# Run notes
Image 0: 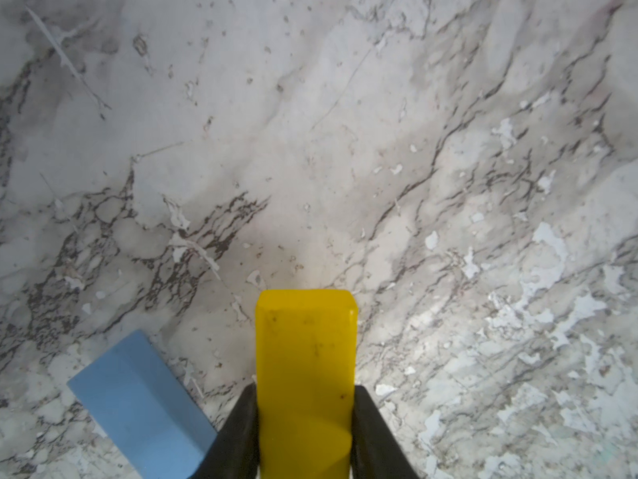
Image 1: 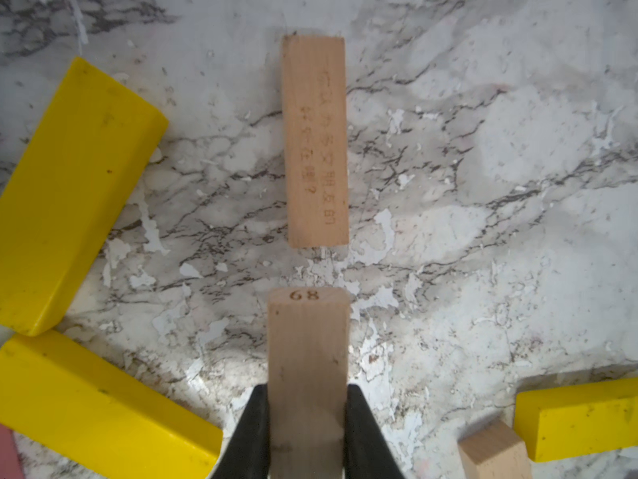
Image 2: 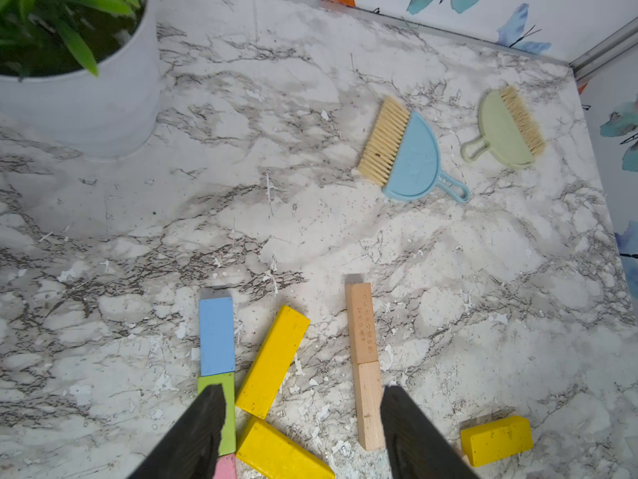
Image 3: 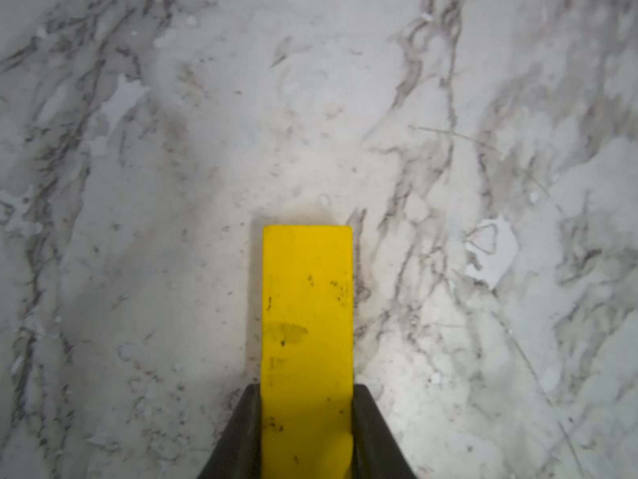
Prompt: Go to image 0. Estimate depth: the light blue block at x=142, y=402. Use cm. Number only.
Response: 10.4

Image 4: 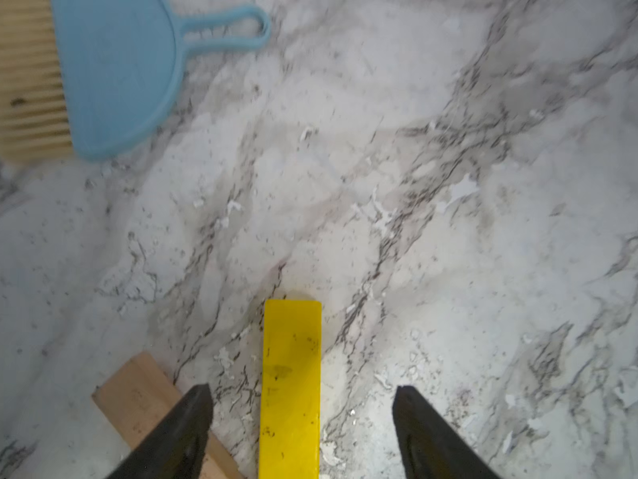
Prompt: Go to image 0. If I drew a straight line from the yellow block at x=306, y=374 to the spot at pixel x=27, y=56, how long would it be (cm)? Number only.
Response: 15.7

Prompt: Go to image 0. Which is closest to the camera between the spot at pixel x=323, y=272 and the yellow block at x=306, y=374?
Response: yellow block at x=306, y=374

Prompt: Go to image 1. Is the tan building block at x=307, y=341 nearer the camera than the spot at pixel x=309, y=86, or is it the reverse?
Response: tan building block at x=307, y=341

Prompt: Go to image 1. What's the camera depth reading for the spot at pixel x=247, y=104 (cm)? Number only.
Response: 11.2

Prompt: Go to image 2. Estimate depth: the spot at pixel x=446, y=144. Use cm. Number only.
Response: 38.3

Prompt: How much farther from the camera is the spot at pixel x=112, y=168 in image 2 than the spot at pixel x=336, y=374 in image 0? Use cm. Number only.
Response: 15.8

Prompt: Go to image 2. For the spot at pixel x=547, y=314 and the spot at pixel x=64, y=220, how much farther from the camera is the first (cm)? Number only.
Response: 18.0

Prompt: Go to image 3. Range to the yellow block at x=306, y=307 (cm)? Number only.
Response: 8.2

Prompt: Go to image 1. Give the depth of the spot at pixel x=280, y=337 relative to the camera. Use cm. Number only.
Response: 7.1

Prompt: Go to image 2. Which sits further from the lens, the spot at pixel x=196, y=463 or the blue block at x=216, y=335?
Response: blue block at x=216, y=335

